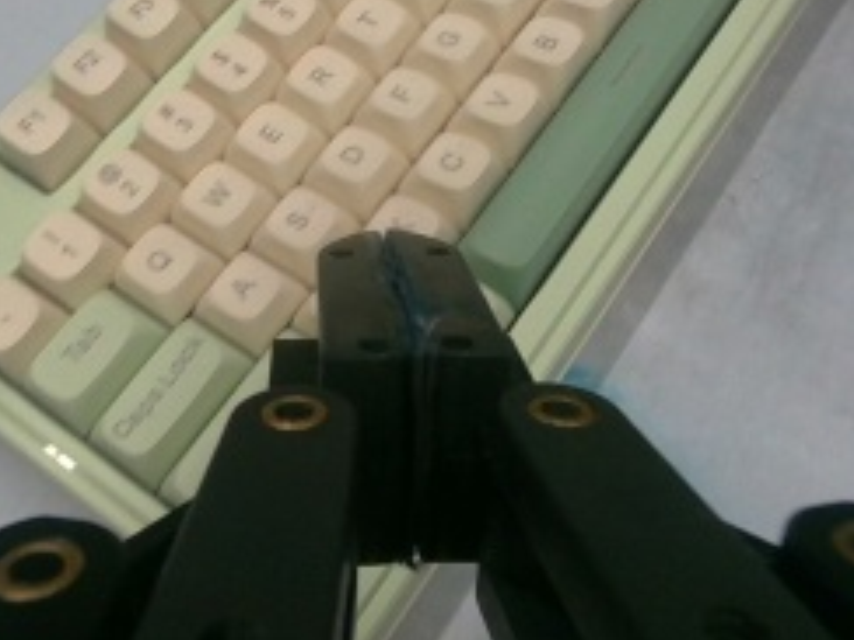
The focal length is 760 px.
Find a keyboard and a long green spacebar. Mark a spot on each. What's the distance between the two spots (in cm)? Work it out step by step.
Keyboard: at (470, 85), depth ≈ 17.1 cm
Long green spacebar: at (540, 204), depth ≈ 15.4 cm
Difference across the image ≈ 3.2 cm
Depth difference = 17.1 - 15.4 = 1.7 cm
Distance = sqrt(difference across the image^2 + depth difference^2) = sqrt(3.2^2 + 1.7^2) = 3.6 cm
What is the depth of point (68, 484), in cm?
14.9
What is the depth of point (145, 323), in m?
0.155
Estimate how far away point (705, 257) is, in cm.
17.5
